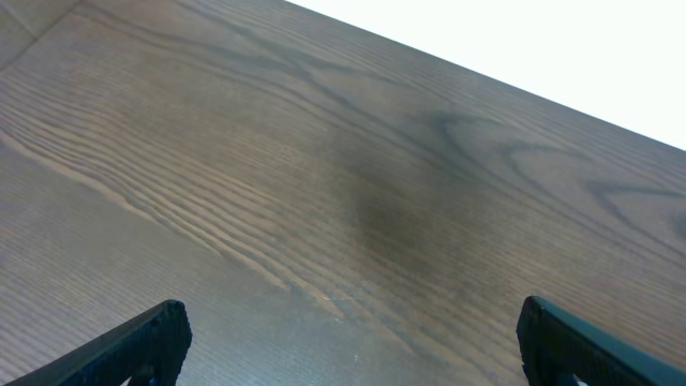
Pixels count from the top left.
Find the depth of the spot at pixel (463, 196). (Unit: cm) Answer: 38.6 cm from the camera.
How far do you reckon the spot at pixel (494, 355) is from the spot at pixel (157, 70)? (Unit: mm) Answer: It's about 506 mm.
